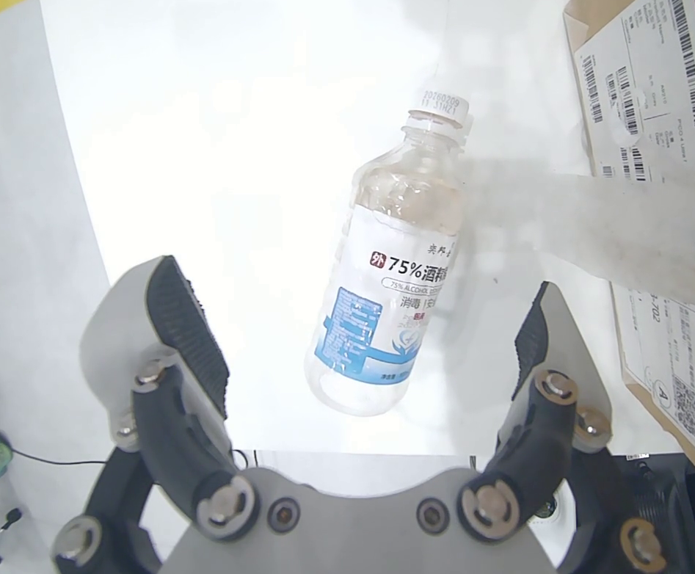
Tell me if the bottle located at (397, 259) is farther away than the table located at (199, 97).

No.

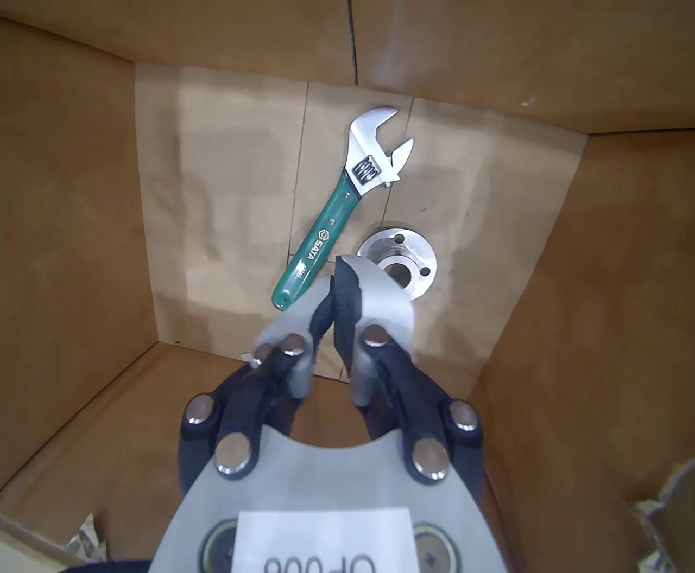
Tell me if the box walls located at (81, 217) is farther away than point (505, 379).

No.

